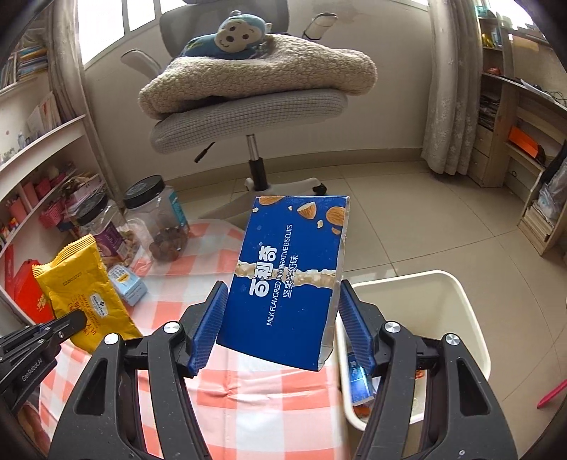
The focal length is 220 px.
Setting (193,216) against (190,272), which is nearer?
(190,272)

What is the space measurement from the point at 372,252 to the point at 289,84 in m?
0.57

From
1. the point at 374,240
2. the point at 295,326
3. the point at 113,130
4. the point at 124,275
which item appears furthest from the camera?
the point at 113,130

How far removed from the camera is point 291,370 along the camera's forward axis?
0.23 meters

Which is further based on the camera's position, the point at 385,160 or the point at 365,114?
the point at 385,160

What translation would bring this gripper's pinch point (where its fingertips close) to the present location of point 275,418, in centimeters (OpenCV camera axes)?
(-1.0, 18.2, 5.6)

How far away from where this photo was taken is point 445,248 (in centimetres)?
65.2

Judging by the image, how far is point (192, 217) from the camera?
1.02 metres

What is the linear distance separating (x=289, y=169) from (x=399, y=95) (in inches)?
32.25

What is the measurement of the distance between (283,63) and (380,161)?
3.496ft

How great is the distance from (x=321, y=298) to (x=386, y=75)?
1311 millimetres

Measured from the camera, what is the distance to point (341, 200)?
0.11 m

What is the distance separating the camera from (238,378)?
0.748 ft

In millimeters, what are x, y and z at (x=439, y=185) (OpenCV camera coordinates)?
(854, -250, 959)

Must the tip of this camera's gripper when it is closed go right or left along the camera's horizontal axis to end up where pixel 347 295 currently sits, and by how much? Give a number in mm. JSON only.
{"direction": "right", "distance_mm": 28}

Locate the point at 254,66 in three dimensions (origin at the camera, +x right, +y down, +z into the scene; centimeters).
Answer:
(-5.6, -32.0, 33.3)

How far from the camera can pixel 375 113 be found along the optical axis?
40.82 inches

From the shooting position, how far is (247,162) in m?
1.21

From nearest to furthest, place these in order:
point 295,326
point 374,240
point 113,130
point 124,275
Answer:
1. point 295,326
2. point 124,275
3. point 374,240
4. point 113,130

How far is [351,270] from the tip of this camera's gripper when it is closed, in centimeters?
57.8

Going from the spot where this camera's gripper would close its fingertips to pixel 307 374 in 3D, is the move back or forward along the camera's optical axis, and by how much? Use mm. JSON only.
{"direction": "forward", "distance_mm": 97}

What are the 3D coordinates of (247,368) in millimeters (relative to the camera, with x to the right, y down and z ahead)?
(-47, 176, 239)

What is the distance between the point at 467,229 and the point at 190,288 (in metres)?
1.03

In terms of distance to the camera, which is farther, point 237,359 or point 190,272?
point 190,272

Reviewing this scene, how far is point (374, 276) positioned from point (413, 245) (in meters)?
0.22

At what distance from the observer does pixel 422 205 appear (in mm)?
852

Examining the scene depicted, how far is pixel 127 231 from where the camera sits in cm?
42.5
